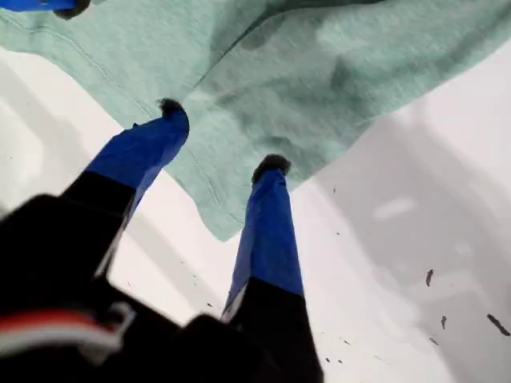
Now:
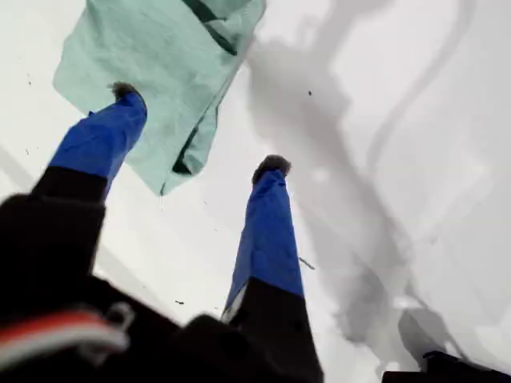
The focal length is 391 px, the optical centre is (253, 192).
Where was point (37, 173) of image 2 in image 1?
[24, 74]
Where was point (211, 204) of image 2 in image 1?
[343, 199]
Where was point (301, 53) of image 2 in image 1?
out of view
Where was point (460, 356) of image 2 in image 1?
out of view
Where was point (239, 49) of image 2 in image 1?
out of view
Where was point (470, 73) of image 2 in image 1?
out of view
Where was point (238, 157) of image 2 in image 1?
[436, 137]
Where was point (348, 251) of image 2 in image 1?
out of view
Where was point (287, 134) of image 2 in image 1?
out of view
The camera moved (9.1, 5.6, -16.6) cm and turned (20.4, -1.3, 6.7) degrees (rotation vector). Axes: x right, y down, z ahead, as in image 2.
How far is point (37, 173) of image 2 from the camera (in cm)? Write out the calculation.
Same point in image 1: (24, 74)
Lens distortion: small
With the camera's turn undone = (24, 74) rotated by (-20.4, 1.3, -6.7) degrees = (39, 243)
Shift in y = 243 - 173 = 70 px
Pixels from centre = 243 - 192 = 51 px
Depth = (focal length * move down - pixels from centre * move ahead) / shift = (391 * 5.6 - 51 * (-16.6)) / 70 = (2189.6 - (-846.6)) / 70 = 3036.2 / 70 = 43.4 cm
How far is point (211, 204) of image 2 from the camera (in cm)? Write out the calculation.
Same point in image 1: (343, 199)
Lens distortion: small
With the camera's turn undone = (343, 199) rotated by (-20.4, 1.3, -6.7) degrees = (368, 333)
Shift in x = 368 - 211 = 157 px
Pixels from centre = 368 - 253 = 115 px
Depth = (focal length * move right - pixels from centre * move ahead) / shift = (391 * 9.1 - 115 * (-16.6)) / 157 = (3558.1 - (-1909)) / 157 = 5467.1 / 157 = 34.8 cm
